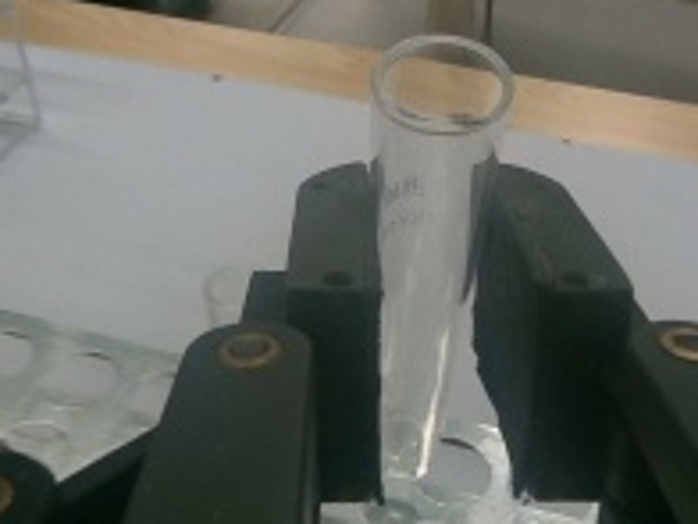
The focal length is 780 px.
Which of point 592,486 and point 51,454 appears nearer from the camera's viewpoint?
point 592,486

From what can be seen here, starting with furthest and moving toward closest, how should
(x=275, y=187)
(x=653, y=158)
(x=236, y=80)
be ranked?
(x=236, y=80) → (x=653, y=158) → (x=275, y=187)

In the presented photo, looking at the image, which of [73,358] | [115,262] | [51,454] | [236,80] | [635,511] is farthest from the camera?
[236,80]

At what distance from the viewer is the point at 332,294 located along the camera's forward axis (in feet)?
0.265

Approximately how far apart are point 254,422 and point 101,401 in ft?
0.443

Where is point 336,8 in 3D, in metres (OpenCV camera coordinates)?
(-0.033, -0.702, 2.128)

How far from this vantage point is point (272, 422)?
65 mm

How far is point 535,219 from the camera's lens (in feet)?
0.295

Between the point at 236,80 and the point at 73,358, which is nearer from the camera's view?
the point at 73,358

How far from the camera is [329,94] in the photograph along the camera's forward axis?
479 millimetres

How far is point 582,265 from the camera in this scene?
0.081 meters

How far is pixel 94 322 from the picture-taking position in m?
0.305

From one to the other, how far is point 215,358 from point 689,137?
1.483 ft

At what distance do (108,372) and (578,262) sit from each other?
144 mm

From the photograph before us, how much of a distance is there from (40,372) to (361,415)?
135 mm

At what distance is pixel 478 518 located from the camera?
0.168 meters

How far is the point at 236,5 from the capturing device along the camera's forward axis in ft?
6.907

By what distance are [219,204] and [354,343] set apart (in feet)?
0.950

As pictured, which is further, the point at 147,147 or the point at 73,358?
the point at 147,147

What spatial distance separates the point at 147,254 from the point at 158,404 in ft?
0.512

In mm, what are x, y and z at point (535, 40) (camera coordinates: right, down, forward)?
(499, -589, 2033)

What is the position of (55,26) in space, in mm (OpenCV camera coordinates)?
(-202, -162, 532)

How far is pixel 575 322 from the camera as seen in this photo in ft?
0.260
